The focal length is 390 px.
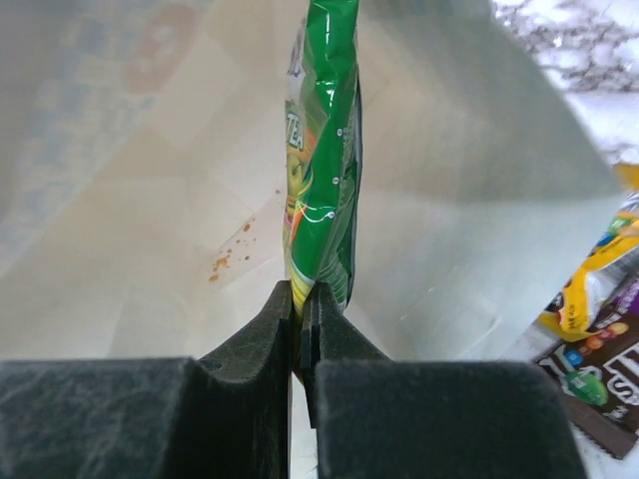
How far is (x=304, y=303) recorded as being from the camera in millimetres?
119

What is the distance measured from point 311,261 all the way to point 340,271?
2.3cm

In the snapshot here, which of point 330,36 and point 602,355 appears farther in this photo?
point 602,355

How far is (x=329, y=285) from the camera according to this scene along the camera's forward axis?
135 mm

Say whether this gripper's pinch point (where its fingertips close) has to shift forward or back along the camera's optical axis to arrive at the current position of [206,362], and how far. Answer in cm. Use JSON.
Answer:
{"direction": "back", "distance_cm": 7.3}

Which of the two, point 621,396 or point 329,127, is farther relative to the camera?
point 621,396

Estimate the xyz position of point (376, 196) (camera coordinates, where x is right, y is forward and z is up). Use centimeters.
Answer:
(4.9, 34.4, 4.0)

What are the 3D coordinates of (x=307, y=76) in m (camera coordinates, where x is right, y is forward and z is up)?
(-0.004, 0.108, 0.046)

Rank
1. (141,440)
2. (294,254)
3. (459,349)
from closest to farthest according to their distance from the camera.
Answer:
(141,440), (294,254), (459,349)

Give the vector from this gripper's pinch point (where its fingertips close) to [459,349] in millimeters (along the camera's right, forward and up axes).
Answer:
(105, 129, -59)

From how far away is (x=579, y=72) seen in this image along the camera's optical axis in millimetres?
297

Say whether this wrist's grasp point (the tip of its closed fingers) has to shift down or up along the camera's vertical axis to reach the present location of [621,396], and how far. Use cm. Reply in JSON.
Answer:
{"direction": "down", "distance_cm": 6.6}

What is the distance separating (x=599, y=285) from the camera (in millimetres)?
238

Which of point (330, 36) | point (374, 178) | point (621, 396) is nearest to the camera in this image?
point (330, 36)

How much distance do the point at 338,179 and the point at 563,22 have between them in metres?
0.319

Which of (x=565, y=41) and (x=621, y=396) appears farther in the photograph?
(x=565, y=41)

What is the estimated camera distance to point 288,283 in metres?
0.138

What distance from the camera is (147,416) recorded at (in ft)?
0.103

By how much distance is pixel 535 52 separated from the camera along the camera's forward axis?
0.319 metres

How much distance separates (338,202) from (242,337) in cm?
5.2

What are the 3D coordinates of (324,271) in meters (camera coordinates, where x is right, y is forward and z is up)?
(0.001, 0.135, -0.010)

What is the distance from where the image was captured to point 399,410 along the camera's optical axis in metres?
0.032

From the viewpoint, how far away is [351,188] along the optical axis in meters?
0.131

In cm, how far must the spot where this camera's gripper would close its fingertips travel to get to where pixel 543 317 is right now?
17.6

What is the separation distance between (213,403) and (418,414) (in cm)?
1.9
